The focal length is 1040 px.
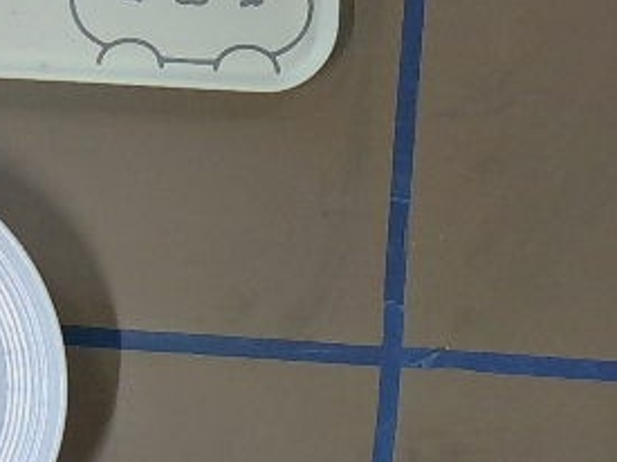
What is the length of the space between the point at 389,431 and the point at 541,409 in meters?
0.08

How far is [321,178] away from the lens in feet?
1.68

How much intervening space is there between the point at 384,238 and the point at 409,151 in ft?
0.15

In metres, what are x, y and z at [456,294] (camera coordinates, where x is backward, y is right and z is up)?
(-0.510, 0.073, -0.032)

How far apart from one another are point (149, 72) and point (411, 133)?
0.13 metres

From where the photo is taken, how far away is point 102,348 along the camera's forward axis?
51.1 cm

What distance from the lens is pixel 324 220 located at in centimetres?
51.1

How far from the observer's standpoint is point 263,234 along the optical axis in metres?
0.51

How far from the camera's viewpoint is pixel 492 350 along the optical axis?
0.51 meters

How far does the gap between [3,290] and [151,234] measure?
0.244ft

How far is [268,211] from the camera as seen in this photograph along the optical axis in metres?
0.51

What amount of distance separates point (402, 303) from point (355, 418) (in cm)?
6.1

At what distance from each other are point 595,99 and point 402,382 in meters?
0.17

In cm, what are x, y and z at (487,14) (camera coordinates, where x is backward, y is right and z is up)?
(-51.1, 8.8, 10.6)

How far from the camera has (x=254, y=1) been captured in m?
0.51

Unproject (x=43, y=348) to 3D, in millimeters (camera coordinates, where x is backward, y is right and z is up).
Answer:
(-485, -123, -55)

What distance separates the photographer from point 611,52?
0.51 m

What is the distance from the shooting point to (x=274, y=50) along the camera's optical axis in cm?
50.9
